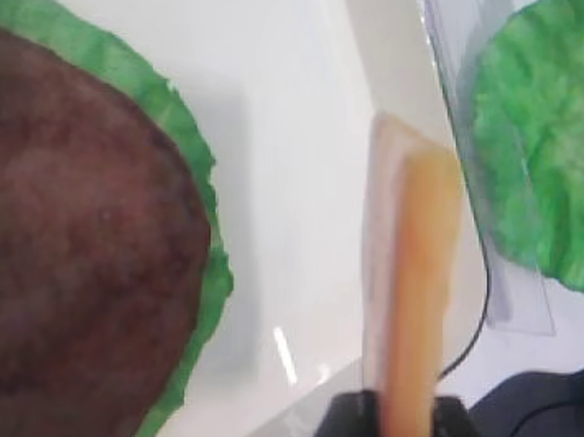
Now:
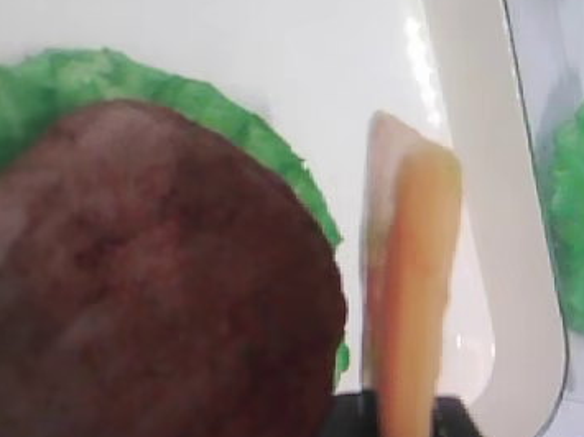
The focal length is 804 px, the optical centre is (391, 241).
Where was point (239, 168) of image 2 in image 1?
[71, 83]
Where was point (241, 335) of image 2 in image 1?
[84, 254]
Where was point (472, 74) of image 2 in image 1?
out of view
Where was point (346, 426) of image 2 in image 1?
on the gripper
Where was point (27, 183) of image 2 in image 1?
out of view
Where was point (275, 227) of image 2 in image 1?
[118, 145]
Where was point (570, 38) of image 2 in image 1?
out of view
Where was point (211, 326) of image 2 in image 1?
[48, 244]
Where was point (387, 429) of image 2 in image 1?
on the gripper
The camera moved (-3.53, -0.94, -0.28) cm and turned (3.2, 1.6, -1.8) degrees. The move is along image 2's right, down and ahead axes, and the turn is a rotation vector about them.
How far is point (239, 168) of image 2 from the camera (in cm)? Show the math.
In image 1: (71, 83)
Lens distortion: small
With the camera's turn undone = (71, 83) rotated by (-3.2, -1.6, 1.8) degrees = (52, 117)
Parallax in x = 52 - 239 = -187 px
Pixels from centre = 52 - 391 = -339 px
Depth = (focal length * move right - pixels from centre * move ahead) / parallax = (804 * (-3.53) - (-339) * (-0.28)) / (-187) = (-2838.12 - 94.92) / (-187) = -2933.04 / (-187) = 15.7 cm
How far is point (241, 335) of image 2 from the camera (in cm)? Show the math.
In image 1: (84, 254)
Lens distortion: small
With the camera's turn undone = (84, 254) rotated by (-3.2, -1.6, 1.8) degrees = (56, 289)
Parallax in x = 56 - 241 = -185 px
Pixels from centre = 56 - 391 = -335 px
Depth = (focal length * move right - pixels from centre * move ahead) / parallax = (804 * (-3.53) - (-335) * (-0.28)) / (-185) = (-2838.12 - 93.8) / (-185) = -2931.92 / (-185) = 15.8 cm
